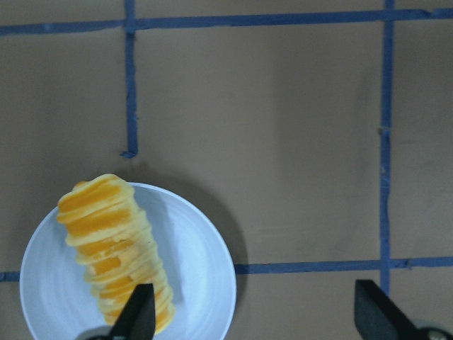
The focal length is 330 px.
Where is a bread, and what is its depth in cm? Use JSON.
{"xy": [117, 251], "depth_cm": 26.7}
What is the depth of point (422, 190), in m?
0.315
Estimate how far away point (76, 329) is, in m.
0.321
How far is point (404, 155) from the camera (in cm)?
31.3
